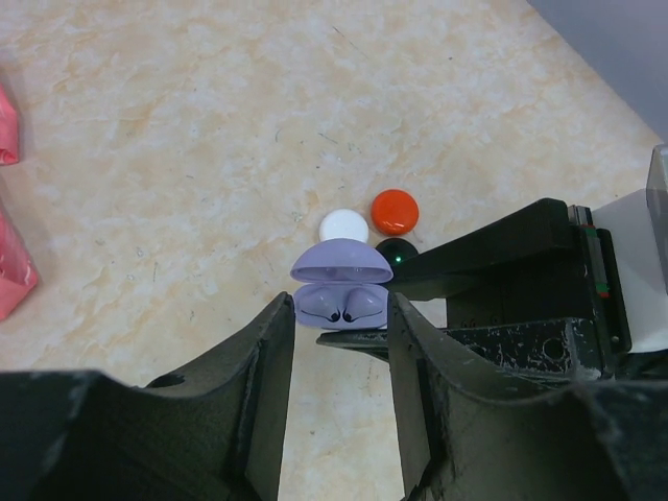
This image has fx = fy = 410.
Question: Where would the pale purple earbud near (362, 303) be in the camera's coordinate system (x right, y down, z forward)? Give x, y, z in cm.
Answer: (1.1, 2.4, 18.6)

